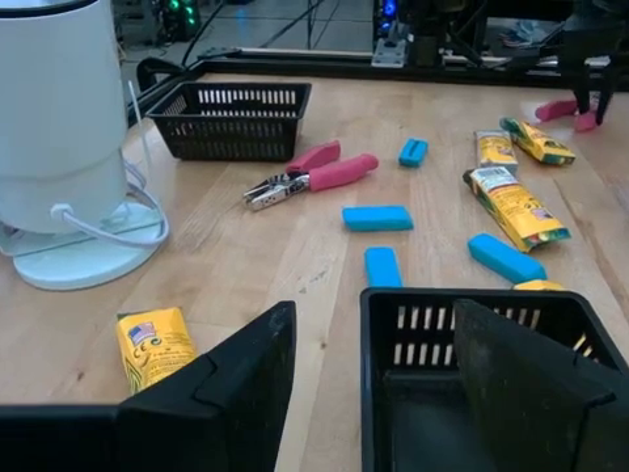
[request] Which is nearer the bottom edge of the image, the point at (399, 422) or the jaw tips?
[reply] The point at (399, 422).
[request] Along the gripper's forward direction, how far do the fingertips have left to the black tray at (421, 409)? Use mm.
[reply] 86 millimetres.
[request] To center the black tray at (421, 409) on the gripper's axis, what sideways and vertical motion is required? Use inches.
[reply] 1.4 inches to the right / 4.2 inches down.
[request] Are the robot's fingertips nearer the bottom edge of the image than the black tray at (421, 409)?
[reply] No.
